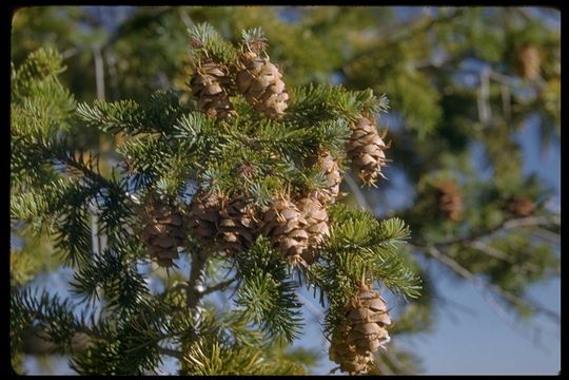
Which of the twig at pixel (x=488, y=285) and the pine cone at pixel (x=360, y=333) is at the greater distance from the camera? the twig
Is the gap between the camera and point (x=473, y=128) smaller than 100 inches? yes
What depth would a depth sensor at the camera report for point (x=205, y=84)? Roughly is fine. 38 inches
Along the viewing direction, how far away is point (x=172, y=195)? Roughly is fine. 37 inches
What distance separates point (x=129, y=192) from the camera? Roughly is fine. 38 inches
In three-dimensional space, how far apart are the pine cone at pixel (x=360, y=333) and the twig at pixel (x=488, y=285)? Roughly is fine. 27 inches
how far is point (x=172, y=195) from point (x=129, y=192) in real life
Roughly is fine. 2 inches
